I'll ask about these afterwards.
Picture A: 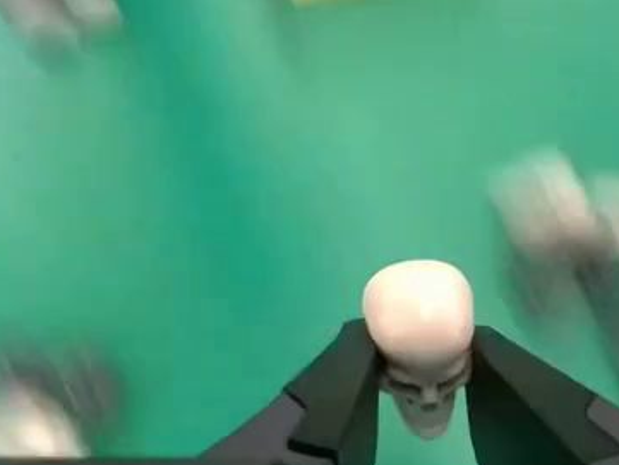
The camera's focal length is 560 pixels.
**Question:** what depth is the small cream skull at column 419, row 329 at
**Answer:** around 8.9 cm

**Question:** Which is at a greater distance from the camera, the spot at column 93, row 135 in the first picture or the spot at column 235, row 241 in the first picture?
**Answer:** the spot at column 93, row 135 in the first picture

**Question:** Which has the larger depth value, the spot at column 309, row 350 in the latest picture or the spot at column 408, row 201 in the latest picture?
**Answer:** the spot at column 408, row 201 in the latest picture

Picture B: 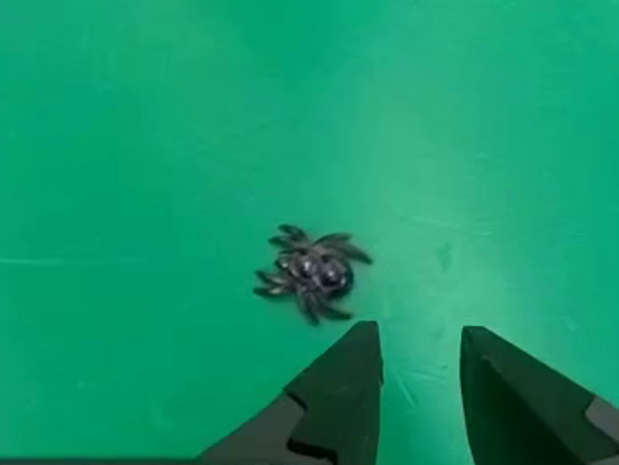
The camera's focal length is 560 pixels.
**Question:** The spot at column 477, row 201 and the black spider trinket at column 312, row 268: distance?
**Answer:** around 5.4 cm

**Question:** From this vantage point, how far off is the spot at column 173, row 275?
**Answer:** around 16.7 cm

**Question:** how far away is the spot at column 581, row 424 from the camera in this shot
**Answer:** around 6.1 cm

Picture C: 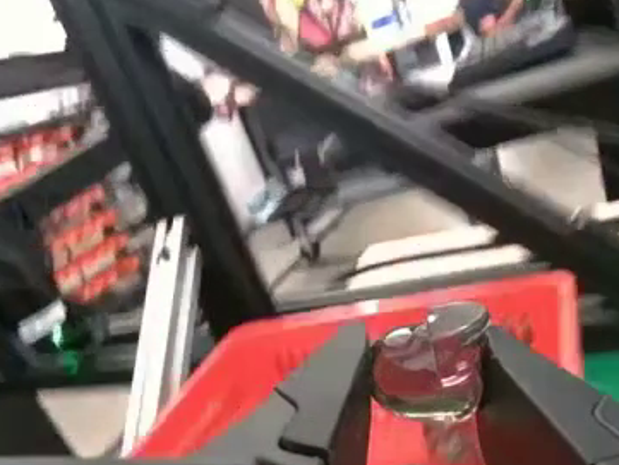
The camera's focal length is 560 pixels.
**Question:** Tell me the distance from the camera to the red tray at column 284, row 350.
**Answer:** around 24.9 cm

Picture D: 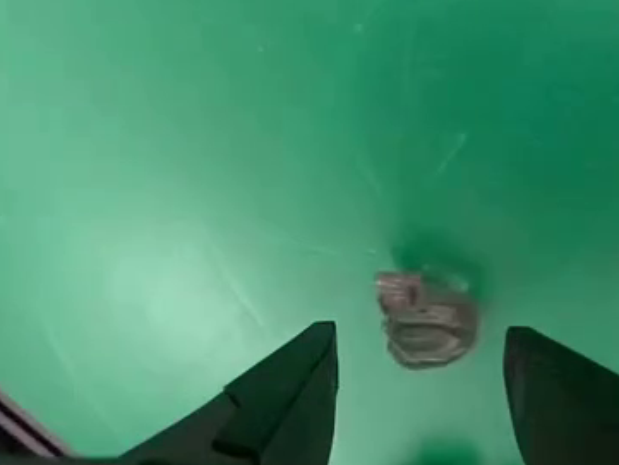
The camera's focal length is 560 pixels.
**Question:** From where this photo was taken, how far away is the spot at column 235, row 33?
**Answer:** around 11.5 cm

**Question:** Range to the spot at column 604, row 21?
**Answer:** around 9.0 cm

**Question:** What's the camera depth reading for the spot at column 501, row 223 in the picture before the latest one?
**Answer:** around 23.3 cm

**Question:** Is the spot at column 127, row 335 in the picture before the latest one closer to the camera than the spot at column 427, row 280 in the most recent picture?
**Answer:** no

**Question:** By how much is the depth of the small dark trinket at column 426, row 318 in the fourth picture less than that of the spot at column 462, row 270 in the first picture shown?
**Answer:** 10.5 cm

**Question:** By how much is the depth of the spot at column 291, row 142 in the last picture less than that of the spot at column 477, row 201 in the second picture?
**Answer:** 4.5 cm

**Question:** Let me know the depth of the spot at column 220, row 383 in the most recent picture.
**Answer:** around 15.9 cm

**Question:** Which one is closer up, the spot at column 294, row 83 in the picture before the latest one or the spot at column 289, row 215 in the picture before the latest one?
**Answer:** the spot at column 294, row 83 in the picture before the latest one

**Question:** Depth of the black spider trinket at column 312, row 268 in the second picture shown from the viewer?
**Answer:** around 16.3 cm

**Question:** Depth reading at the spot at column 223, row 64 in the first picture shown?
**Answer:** around 32.0 cm

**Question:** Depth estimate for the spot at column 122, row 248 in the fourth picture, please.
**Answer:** around 15.1 cm

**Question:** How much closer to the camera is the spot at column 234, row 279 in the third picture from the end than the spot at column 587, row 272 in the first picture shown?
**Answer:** 3.9 cm

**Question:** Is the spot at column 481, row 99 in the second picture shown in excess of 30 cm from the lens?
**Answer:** no

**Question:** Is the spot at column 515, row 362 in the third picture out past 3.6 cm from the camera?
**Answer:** yes

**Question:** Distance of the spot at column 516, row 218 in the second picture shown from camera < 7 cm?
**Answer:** no

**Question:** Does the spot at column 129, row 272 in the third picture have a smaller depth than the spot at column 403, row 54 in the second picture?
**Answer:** no

